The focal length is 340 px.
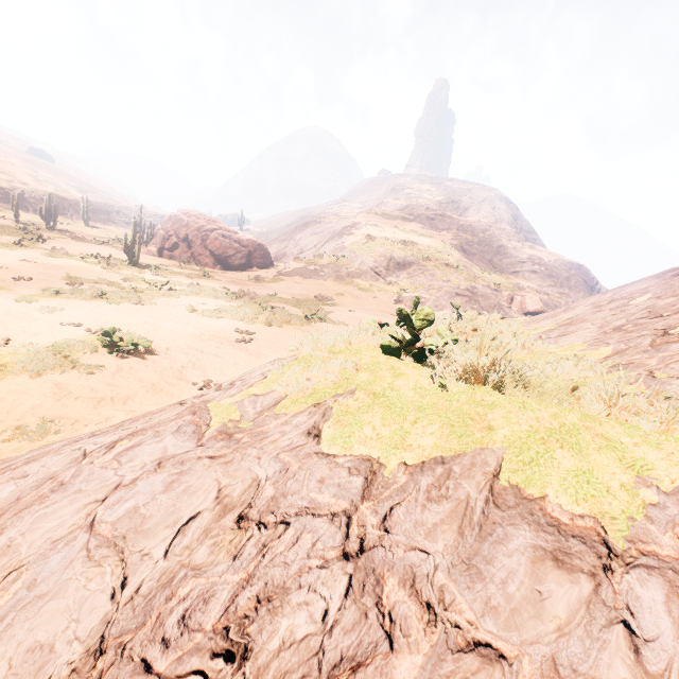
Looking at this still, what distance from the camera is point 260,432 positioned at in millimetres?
2113

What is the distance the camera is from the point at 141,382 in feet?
24.1

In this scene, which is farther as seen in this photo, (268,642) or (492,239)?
(492,239)

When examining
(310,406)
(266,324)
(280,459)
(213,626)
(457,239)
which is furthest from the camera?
(457,239)

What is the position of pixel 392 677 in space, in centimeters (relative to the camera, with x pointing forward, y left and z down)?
(108, -17, 108)

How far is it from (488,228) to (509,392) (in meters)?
65.7

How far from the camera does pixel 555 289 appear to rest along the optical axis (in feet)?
163

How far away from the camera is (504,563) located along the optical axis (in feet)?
3.95

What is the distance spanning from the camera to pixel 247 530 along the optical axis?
1.56m

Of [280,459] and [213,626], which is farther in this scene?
[280,459]

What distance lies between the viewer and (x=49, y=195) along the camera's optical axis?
35.6m

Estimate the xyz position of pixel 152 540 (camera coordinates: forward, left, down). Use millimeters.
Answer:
(1649, 910, 977)

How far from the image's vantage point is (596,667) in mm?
983

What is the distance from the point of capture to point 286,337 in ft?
43.3

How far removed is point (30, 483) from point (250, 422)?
1.53m

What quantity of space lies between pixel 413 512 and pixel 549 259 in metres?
65.5

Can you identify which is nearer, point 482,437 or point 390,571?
point 390,571

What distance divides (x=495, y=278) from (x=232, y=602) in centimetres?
4724

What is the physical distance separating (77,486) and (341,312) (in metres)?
19.9

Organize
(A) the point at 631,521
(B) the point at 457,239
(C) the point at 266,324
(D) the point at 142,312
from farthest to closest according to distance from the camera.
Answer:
(B) the point at 457,239 → (C) the point at 266,324 → (D) the point at 142,312 → (A) the point at 631,521

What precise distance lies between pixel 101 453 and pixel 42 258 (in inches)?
905

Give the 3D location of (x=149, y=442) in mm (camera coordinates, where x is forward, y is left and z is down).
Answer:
(2281, 1280, 695)

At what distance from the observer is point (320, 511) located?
60.1 inches
